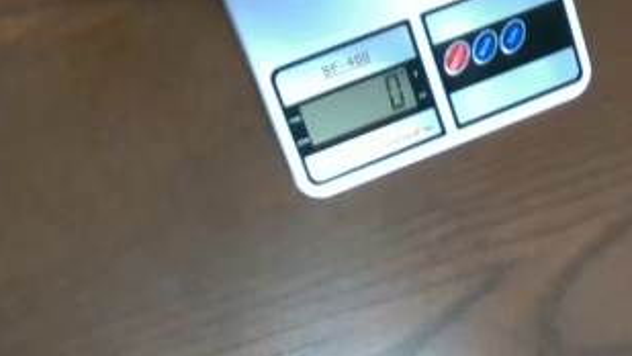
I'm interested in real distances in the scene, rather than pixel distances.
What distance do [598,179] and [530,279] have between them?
61 mm

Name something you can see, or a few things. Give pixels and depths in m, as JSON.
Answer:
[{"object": "scale", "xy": [428, 74], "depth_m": 0.306}]

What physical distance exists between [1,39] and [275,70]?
124 mm

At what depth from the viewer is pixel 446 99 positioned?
1.010 feet

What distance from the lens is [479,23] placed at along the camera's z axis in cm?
30.6

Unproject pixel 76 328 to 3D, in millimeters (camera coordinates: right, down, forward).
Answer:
(-110, 69, 305)

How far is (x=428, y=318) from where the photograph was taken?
0.323 m

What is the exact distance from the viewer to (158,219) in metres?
0.309

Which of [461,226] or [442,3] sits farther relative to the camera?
[461,226]

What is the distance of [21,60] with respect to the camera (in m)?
0.302

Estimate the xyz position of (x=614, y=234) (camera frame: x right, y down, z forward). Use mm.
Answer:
(152, 29, 333)

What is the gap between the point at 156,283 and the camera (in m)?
0.309

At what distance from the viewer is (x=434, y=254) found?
323mm

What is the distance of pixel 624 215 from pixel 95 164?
0.855 ft

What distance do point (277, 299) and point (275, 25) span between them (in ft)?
0.414

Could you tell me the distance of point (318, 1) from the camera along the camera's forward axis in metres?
0.296

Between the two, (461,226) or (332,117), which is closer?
(332,117)
